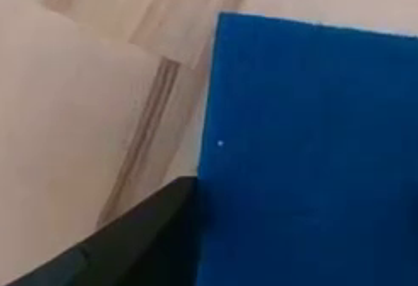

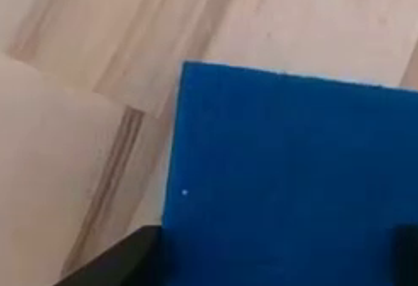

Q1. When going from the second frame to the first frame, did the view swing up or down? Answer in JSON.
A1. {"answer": "down"}

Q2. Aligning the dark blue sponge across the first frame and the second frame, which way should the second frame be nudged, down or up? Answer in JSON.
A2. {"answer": "up"}

